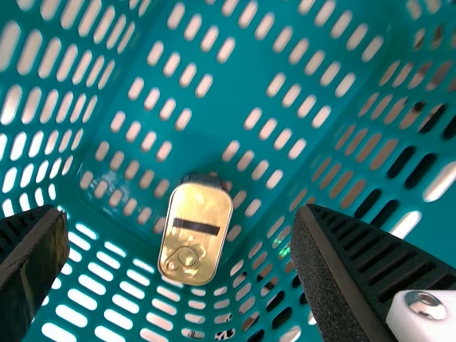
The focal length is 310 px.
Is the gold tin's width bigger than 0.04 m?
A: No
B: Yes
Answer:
B
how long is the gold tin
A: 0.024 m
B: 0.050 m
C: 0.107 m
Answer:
C
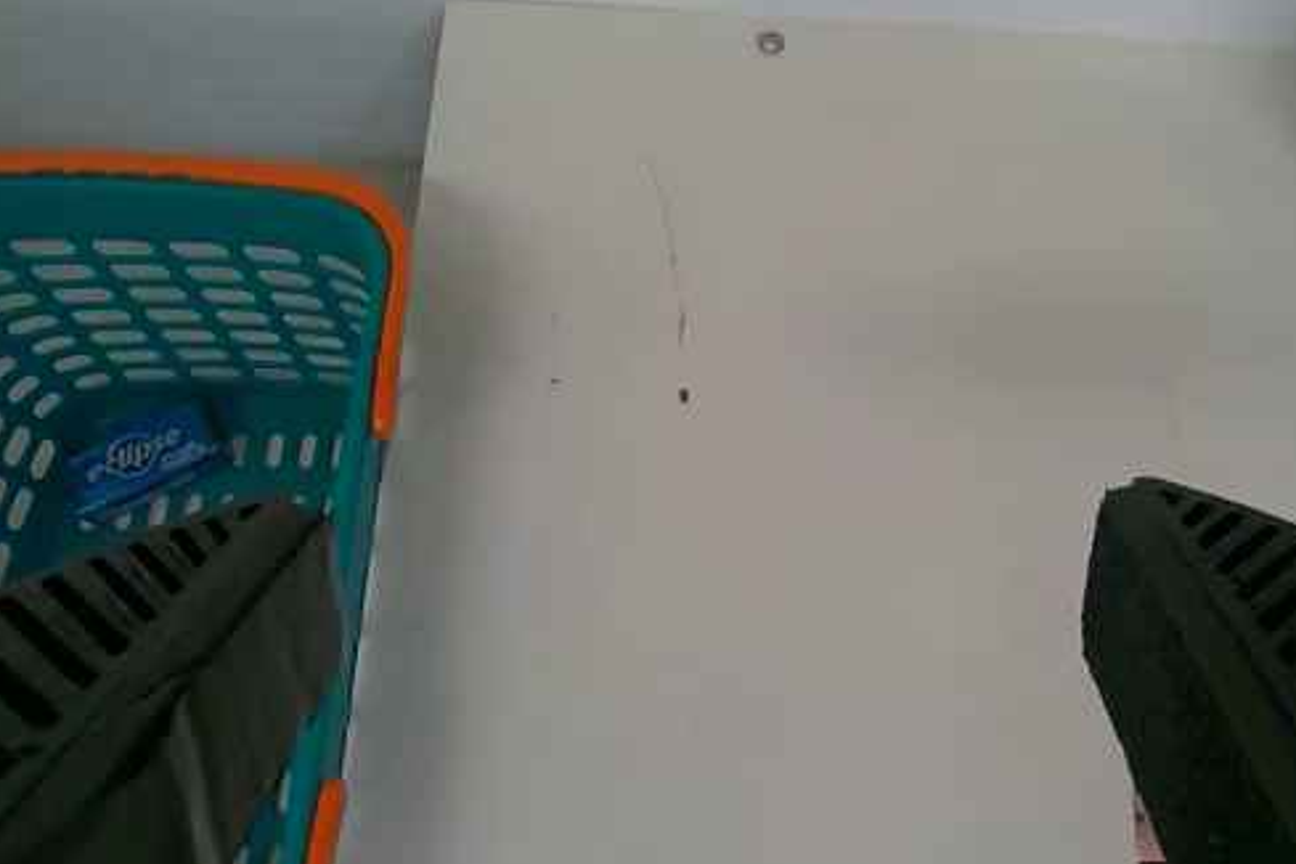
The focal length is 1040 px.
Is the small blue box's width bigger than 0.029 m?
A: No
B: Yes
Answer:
B
